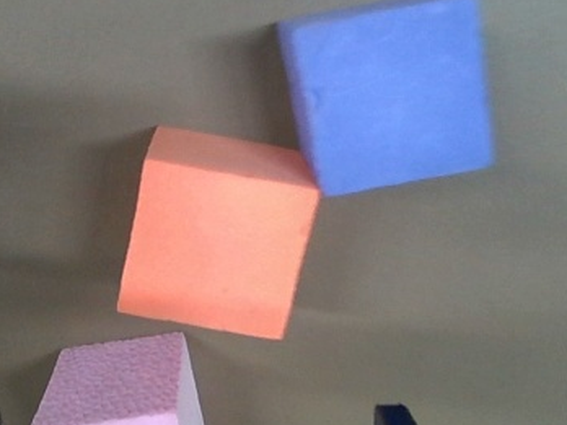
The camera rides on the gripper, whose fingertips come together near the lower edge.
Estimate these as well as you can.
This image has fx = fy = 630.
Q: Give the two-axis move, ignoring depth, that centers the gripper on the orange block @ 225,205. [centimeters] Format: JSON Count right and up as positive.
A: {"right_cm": 0.9, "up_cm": 4.7}
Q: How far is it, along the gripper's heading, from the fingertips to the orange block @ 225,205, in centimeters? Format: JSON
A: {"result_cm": 5.8}
